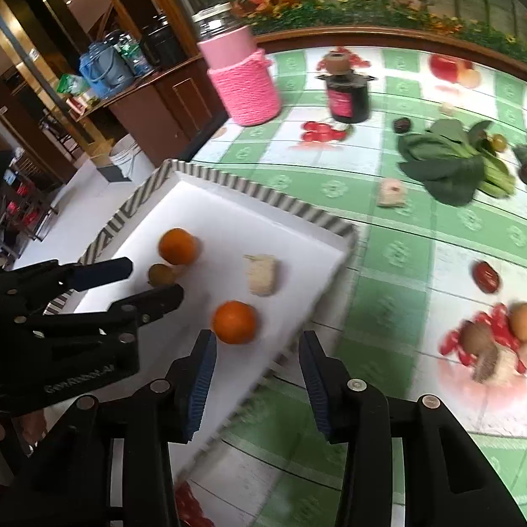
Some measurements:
Suppose a life-size photo of the pink knitted basket seen at (247, 92) is scaled to the real-world size of the beige chunk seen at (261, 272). Does it get reduced?
Yes.
Would the beige chunk take up less room on the table than the pink knitted basket seen at (247, 92)?
Yes.
